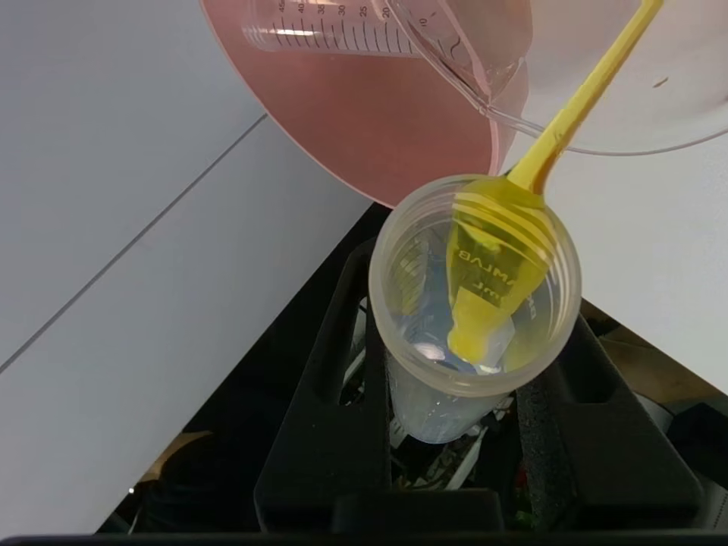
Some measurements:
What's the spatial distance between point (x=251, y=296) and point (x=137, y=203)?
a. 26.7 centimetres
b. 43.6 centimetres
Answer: a
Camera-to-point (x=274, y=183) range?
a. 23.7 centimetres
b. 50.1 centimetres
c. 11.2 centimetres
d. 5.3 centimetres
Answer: b
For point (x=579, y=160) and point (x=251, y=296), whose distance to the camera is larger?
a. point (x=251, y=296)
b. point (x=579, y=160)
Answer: a
